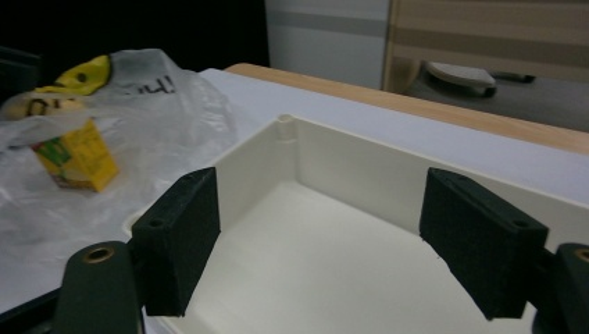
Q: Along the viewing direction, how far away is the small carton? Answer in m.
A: around 0.342 m
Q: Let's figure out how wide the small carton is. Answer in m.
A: around 0.071 m
